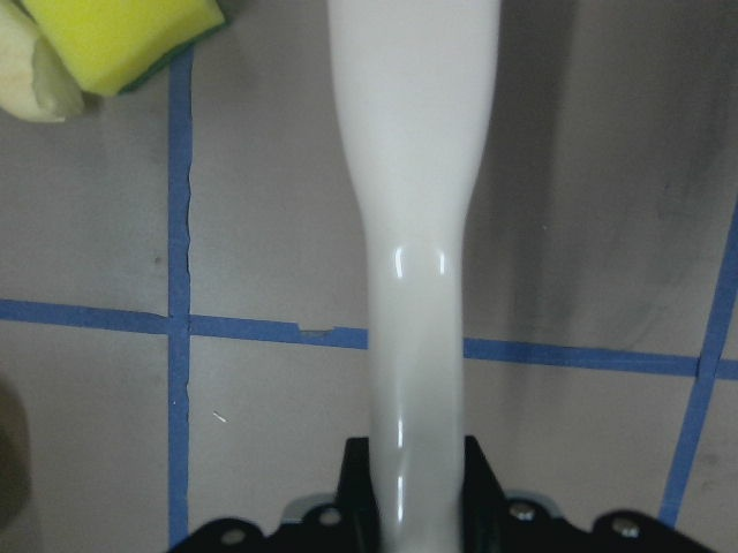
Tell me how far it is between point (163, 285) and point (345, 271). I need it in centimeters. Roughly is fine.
8 cm.

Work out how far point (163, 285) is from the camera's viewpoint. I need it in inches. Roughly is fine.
9 in.

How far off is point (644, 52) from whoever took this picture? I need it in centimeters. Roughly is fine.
21 cm.

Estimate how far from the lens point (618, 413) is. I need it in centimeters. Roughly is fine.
25 cm.

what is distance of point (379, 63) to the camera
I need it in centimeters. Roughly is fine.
12 cm.

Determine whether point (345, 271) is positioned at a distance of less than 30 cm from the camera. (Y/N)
Y.

